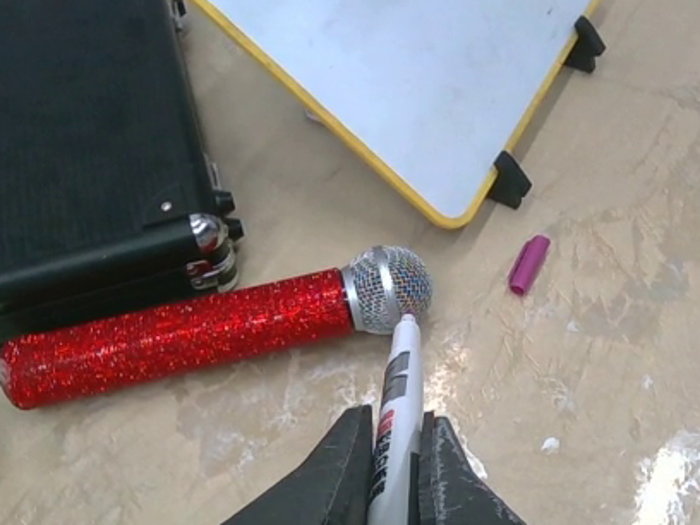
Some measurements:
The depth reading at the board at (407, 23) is 42.2cm.
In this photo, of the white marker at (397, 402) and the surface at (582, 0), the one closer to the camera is the white marker at (397, 402).
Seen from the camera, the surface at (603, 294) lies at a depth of 39.9cm.
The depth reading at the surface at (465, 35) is 44.4cm.
